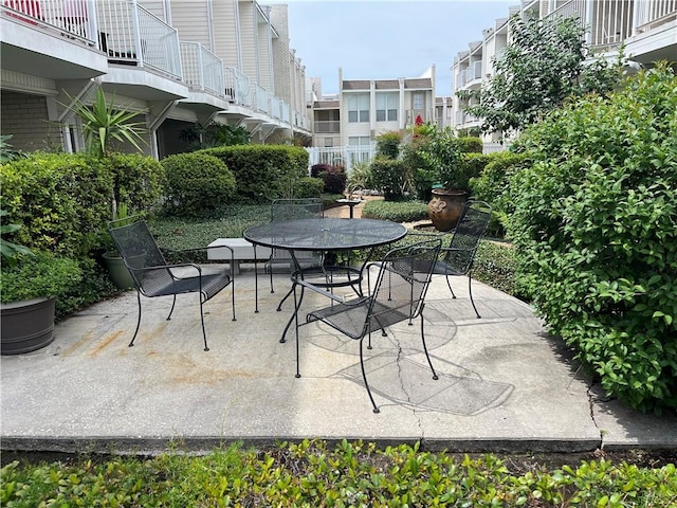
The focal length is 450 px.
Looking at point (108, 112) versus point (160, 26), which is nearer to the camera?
point (108, 112)

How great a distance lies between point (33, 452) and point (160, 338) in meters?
1.37

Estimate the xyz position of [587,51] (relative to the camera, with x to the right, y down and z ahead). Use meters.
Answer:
(4.24, -3.44, 7.73)

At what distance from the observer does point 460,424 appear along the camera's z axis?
252 cm

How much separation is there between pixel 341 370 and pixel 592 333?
1.59 m

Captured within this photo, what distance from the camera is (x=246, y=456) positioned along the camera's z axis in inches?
84.8

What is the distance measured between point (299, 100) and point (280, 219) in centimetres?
2738

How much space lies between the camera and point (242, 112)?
49.0 ft

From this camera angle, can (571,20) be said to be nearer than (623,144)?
No

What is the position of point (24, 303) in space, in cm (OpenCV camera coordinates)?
(-235, 37, 341)

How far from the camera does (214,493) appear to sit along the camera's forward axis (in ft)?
5.87

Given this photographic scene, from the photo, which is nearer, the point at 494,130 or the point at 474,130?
the point at 494,130

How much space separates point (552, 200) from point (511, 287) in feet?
6.83

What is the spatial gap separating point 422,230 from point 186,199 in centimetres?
447

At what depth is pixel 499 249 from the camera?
562cm

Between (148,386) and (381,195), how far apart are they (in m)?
12.0

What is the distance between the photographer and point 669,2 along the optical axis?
24.9 ft

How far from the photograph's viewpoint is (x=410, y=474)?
1.91 m

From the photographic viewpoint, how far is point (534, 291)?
3256 millimetres

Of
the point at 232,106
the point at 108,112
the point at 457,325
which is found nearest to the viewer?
the point at 457,325

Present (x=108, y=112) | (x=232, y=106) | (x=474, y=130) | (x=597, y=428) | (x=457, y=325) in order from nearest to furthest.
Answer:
(x=597, y=428) → (x=457, y=325) → (x=108, y=112) → (x=474, y=130) → (x=232, y=106)

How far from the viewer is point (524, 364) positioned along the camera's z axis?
3.22m

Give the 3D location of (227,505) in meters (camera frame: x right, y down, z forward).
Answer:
(-0.42, 0.97, 1.75)
